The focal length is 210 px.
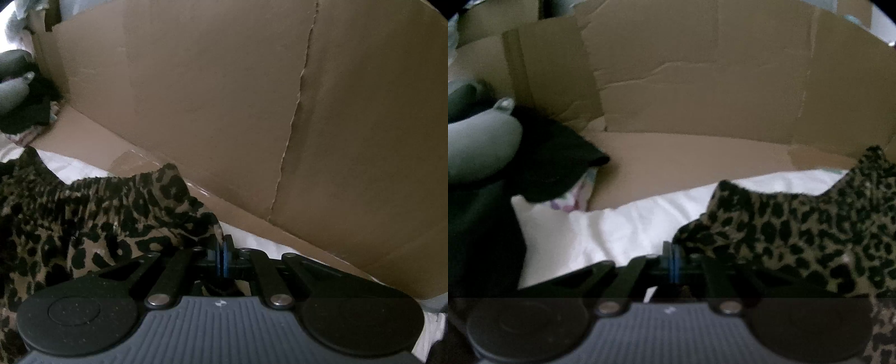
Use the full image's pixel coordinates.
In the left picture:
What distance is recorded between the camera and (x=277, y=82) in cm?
11.6

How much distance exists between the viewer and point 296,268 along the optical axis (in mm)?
72

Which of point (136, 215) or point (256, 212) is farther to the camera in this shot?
point (256, 212)

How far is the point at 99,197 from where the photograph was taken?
7.26 inches

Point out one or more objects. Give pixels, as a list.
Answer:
- long tear [293, 124]

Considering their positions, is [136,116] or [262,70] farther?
[136,116]

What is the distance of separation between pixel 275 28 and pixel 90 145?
336mm

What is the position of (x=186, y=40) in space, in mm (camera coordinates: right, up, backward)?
(-29, 116, -129)

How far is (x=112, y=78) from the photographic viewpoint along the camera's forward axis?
0.742ft

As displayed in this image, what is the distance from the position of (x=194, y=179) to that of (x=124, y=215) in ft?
0.322

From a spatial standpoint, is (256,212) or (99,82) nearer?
(256,212)

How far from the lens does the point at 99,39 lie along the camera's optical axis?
0.623 ft

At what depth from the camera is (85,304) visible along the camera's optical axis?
4.7cm

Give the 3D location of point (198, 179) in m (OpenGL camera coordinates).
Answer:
(-0.031, 0.012, -0.242)

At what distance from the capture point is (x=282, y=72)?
0.109 metres

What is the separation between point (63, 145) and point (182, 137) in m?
0.275

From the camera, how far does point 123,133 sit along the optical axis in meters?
0.301

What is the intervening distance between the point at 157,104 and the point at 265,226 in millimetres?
176
